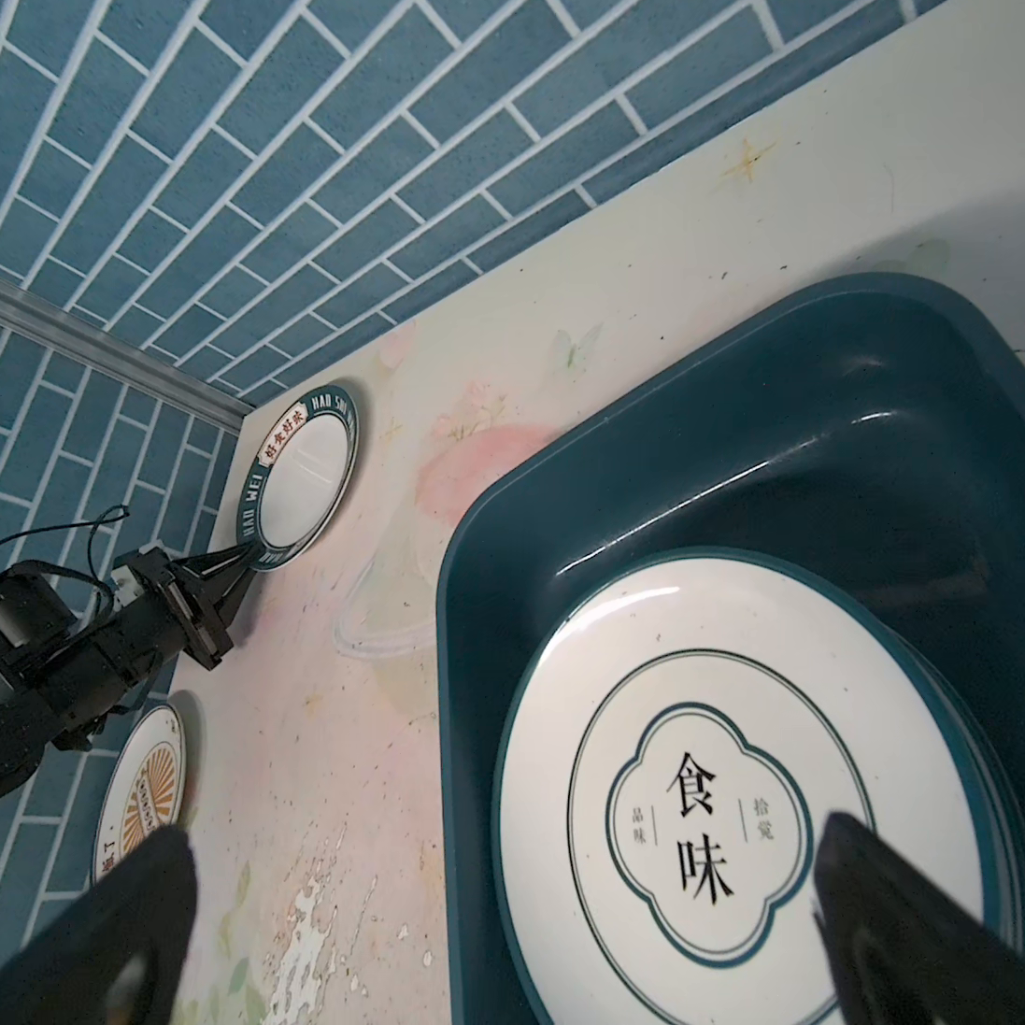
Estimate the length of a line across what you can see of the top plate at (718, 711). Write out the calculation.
Real span ≈ 17.4 cm
Edge pixels: (498, 788), (975, 788)
Span in pixels = 975 - 498 = 477 px
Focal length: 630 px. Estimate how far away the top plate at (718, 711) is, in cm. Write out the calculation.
Distance = focal length · real span / span in pixels = 630 · 17.4 / 477 = 23.0 cm
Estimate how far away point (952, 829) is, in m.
0.175
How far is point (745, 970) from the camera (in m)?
0.203
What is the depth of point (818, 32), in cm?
37.5
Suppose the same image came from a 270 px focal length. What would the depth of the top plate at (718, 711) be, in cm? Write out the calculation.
Distance = focal length · real span / span in pixels = 270 · 17.4 / 477 = 9.8 cm
